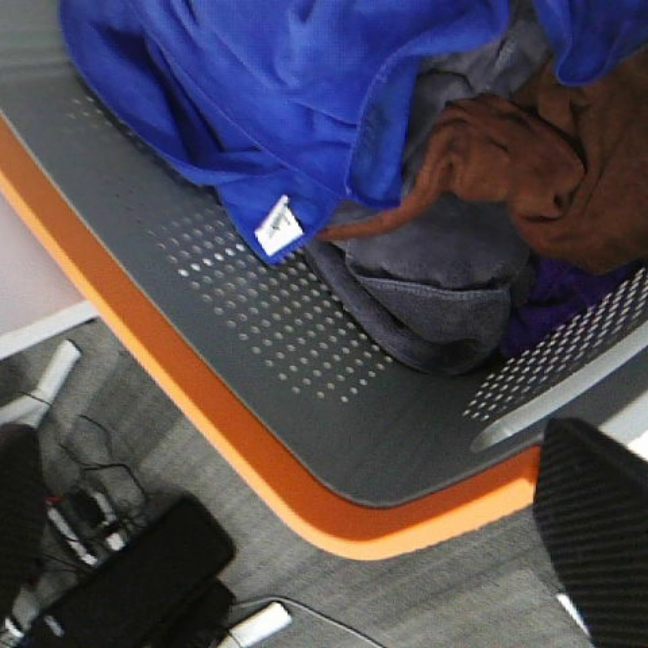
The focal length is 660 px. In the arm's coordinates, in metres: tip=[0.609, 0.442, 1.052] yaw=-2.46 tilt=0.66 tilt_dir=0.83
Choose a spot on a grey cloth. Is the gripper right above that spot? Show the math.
Grey cloth: at (440, 284)
Going straight down, the gripper lands at: (636, 165)
Error right in the image ≈ -0.074 m
Error up in the image ≈ -0.072 m
Image right, in the arm's axes = (cos(yaw), sin(yaw)) = (cos(-2.46), sin(-2.46)) = (-0.777, -0.630)
Image up, in the arm's axes = (-sin(yaw), cos(yaw)) = (0.630, -0.777)
Move = error right × image right + error up × image up = -0.074 × (-0.777, -0.630) + (-0.072) × (0.630, -0.777) = (0.012, 0.103) m
Goal = tip + move = (0.609, 0.442) + (0.012, 0.103) = (0.621, 0.545) m
Distance to move = √(0.012² + 0.103²) = 0.104 m
Lined up (within 0.02 m)? 0.104 ≥ 0.02, so no
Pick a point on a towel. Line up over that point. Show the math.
Towel: at (266, 95)
Going straight down, the gripper lands at: (636, 165)
Error right in the image ≈ -0.188 m
Error up in the image ≈ 0.016 m
Image right, in the arm's axes = (cos(yaw), sin(yaw)) = (cos(-2.46), sin(-2.46)) = (-0.777, -0.630)
Image up, in the arm's axes = (-sin(yaw), cos(yaw)) = (0.630, -0.777)
Move = error right × image right + error up × image up = -0.188 × (-0.777, -0.630) + 0.016 × (0.630, -0.777) = (0.156, 0.106) m
Goal = tip + move = (0.609, 0.442) + (0.156, 0.106) = (0.765, 0.548) m
Distance to move = √(0.156² + 0.106²) = 0.189 m
Lined up before the move (within 0.02 m)? 0.189 ≥ 0.02, so no
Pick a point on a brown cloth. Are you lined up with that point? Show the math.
Brown cloth: at (562, 162)
Going straight down, the gripper lands at: (636, 165)
Error right in the image ≈ -0.033 m
Error up in the image ≈ -0.003 m
Image right, in the arm's axes = (cos(yaw), sin(yaw)) = (cos(-2.46), sin(-2.46)) = (-0.777, -0.630)
Image up, in the arm's axes = (-sin(yaw), cos(yaw)) = (0.630, -0.777)
Move = error right × image right + error up × image up = -0.033 × (-0.777, -0.630) + (-0.003) × (0.630, -0.777) = (0.024, 0.023) m
Goal = tip + move = (0.609, 0.442) + (0.024, 0.023) = (0.633, 0.465) m
Distance to move = √(0.024² + 0.023²) = 0.033 m
Lined up (within 0.02 m)? 0.033 ≥ 0.02, so no
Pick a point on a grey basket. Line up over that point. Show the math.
Grey basket: at (266, 339)
Going straight down, the gripper lands at: (636, 165)
Error right in the image ≈ -0.142 m
Error up in the image ≈ -0.102 m
Image right, in the arm's axes = (cos(yaw), sin(yaw)) = (cos(-2.46), sin(-2.46)) = (-0.777, -0.630)
Image up, in the arm's axes = (-sin(yaw), cos(yaw)) = (0.630, -0.777)
Move = error right × image right + error up × image up = -0.142 × (-0.777, -0.630) + (-0.102) × (0.630, -0.777) = (0.046, 0.169) m
Goal = tip + move = (0.609, 0.442) + (0.046, 0.169) = (0.655, 0.611) m
Distance to move = √(0.046² + 0.169²) = 0.175 m
Lined up before the move (within 0.02 m)? 0.175 ≥ 0.02, so no
